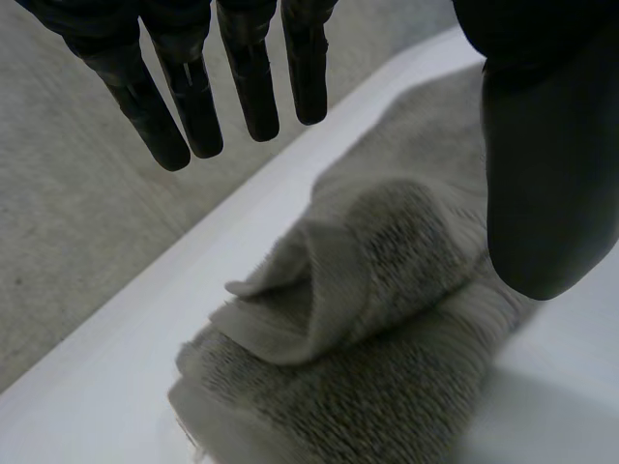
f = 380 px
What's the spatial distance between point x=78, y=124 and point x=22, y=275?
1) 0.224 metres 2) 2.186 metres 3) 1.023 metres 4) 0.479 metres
1) 0.224 metres
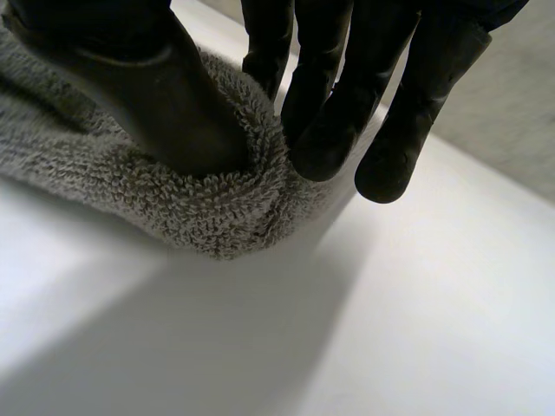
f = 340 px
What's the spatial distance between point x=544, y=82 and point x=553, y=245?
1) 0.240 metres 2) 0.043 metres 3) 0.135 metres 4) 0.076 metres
1) 0.240 metres
